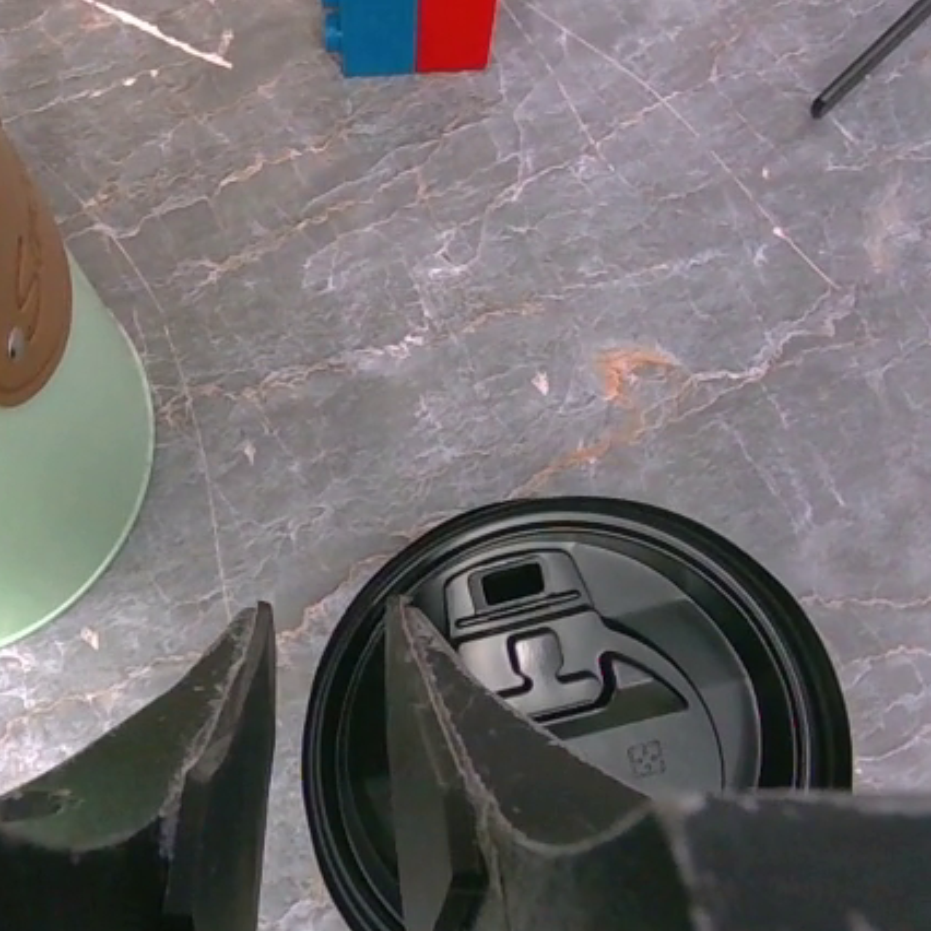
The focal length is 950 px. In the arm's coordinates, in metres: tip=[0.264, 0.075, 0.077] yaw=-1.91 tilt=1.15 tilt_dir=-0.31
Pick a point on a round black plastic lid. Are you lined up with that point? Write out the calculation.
Round black plastic lid: at (617, 621)
Going straight down, the gripper lands at: (339, 650)
Offset right in the picture ~ 0.051 m
Offset up in the picture ~ 0.004 m
Picture right, in the arm's axes = (cos(yaw), sin(yaw)) = (cos(-1.91), sin(-1.91)) = (-0.333, -0.943)
Picture up, in the arm's axes = (-sin(yaw), cos(yaw)) = (0.943, -0.333)
Move = offset right * picture right + offset up * picture up = 0.051 * (-0.333, -0.943) + 0.004 * (0.943, -0.333) = (-0.013, -0.049) m
Goal = tip + move = (0.264, 0.075) + (-0.013, -0.049) = (0.251, 0.026) m
Distance to move = sqrt((-0.013)**2 + (-0.049)**2) = 0.051 m
Lined up (within 0.02 m)? 0.051 >= 0.02, so no
